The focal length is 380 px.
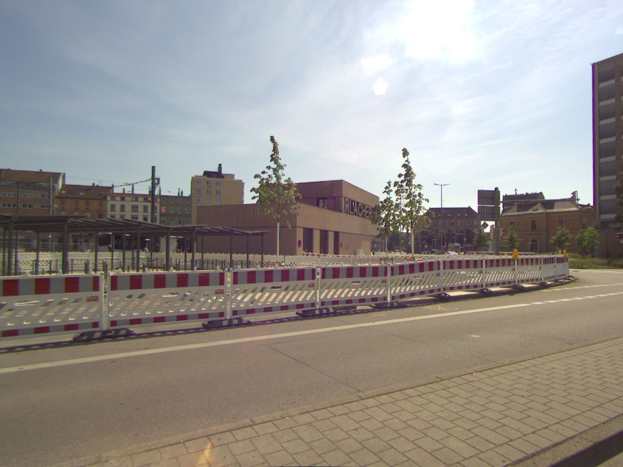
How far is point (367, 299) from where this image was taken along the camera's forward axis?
9.83 m

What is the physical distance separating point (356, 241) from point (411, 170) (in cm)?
2200

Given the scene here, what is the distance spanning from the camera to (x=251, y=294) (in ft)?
37.7

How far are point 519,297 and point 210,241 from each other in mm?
23771

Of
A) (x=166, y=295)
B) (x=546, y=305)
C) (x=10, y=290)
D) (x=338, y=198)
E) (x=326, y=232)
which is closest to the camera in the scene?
(x=10, y=290)

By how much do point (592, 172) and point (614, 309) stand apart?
281 feet

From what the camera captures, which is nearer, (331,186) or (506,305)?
(506,305)

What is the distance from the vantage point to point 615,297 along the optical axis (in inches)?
421

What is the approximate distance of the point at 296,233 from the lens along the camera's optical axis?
2723 centimetres

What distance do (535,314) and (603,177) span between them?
8632 cm

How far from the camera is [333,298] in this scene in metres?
9.17

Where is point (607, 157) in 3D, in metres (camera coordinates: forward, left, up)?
(74.98, -57.97, 14.38)

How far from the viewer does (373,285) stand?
14.2m

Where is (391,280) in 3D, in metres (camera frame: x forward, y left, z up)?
(17.17, -3.56, -2.03)

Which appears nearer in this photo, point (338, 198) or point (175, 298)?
point (175, 298)

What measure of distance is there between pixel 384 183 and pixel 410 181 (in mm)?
6024

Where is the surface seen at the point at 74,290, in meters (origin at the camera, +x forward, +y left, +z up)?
(6.53, 4.04, -0.93)

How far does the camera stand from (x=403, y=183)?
17476mm

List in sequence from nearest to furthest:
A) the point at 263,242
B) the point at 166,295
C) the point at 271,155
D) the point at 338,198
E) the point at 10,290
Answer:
the point at 10,290 → the point at 166,295 → the point at 271,155 → the point at 263,242 → the point at 338,198

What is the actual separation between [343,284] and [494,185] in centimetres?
1996

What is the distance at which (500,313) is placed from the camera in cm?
807

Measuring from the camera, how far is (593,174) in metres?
76.7

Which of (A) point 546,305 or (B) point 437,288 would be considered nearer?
(A) point 546,305
